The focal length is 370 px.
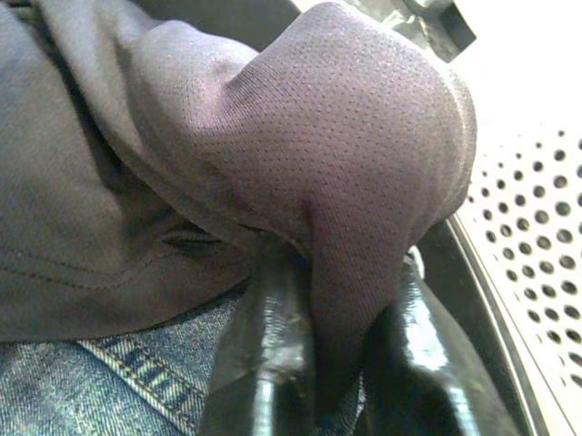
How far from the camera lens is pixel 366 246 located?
0.190 ft

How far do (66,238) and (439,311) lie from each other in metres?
0.09

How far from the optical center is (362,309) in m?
0.06

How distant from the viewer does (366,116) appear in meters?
0.06

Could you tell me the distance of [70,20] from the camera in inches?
4.15

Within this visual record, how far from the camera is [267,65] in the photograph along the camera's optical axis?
0.07 meters

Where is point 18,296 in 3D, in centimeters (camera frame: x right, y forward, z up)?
(-7.2, 9.6, -2.1)

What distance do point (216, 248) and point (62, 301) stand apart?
0.144 feet

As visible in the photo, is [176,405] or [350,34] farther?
[176,405]

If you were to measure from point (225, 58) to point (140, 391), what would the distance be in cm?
9.8

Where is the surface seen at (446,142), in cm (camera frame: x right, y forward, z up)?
(2.6, 6.3, 1.3)

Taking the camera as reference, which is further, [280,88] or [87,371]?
[87,371]

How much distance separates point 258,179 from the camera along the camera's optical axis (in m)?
0.06

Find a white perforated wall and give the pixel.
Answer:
(536,227)

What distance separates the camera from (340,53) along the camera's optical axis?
0.204 ft

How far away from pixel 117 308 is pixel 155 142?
52 millimetres

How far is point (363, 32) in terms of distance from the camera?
64mm

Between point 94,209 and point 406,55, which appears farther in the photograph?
point 94,209
